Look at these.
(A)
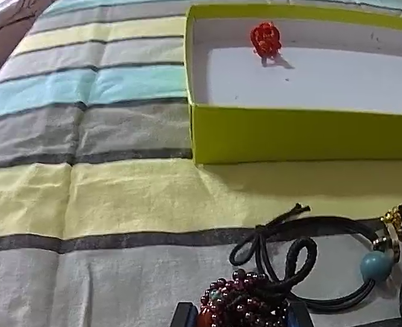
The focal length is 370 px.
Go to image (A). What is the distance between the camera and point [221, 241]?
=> 0.152 metres
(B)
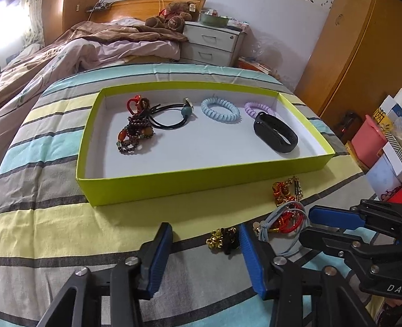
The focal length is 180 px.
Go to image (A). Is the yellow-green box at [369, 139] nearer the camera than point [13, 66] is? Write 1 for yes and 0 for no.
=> 1
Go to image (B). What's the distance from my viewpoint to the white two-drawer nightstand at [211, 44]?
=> 1.040 metres
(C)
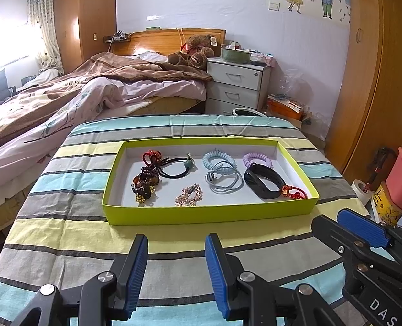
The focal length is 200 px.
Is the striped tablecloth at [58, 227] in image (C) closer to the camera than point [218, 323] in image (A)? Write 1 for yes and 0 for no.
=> 0
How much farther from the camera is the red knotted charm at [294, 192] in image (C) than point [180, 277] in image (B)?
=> 0.186 metres
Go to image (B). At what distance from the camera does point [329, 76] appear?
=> 0.731 metres
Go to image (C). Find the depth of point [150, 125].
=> 0.436 metres
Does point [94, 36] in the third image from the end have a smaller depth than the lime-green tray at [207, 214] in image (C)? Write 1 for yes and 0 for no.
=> 0
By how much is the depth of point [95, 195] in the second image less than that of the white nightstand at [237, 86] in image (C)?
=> 1.173 metres
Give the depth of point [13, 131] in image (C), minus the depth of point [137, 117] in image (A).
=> 0.293 metres
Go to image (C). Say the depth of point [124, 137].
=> 0.390 metres
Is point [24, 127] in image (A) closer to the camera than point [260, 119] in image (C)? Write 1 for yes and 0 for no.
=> 1
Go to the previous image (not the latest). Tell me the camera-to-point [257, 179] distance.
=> 0.162 metres
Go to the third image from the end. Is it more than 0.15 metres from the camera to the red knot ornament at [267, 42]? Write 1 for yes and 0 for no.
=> 1
